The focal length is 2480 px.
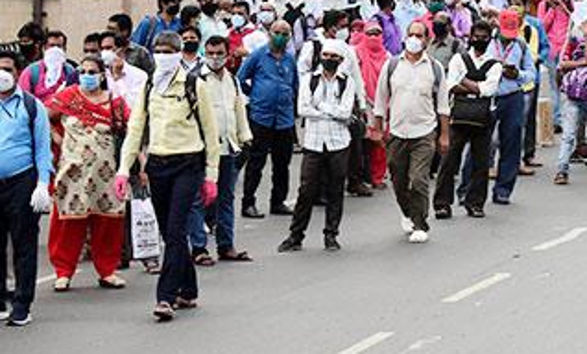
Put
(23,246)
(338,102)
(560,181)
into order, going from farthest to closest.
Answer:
(560,181) > (338,102) > (23,246)

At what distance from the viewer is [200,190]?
1602 cm

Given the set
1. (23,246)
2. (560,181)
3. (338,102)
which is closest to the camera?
(23,246)

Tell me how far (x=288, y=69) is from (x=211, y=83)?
8.96 feet

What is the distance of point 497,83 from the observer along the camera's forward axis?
20.6 meters

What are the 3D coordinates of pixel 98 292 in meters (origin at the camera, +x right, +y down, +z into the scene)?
(-1.33, 0.79, 16.96)

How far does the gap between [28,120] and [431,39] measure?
6.96 meters

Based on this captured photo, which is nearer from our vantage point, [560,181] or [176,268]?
[176,268]

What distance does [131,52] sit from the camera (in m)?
18.2

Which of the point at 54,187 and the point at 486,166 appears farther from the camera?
the point at 486,166

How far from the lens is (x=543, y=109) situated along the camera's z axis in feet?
85.1

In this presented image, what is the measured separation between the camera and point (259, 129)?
67.3 feet

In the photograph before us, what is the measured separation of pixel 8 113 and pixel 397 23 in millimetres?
12051

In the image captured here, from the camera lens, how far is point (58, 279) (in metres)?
17.1

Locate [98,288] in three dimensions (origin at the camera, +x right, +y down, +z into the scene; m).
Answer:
(-1.34, 0.77, 17.14)

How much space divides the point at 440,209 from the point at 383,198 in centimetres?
195

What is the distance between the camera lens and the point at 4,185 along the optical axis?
15540 mm

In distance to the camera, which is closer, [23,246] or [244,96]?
[23,246]

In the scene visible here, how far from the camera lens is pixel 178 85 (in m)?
16.0

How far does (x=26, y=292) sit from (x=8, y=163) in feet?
2.67

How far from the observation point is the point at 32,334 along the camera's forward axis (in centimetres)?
1519

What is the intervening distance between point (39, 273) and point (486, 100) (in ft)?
15.0

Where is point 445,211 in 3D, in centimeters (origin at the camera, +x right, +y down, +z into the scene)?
(127, 29, 2064)
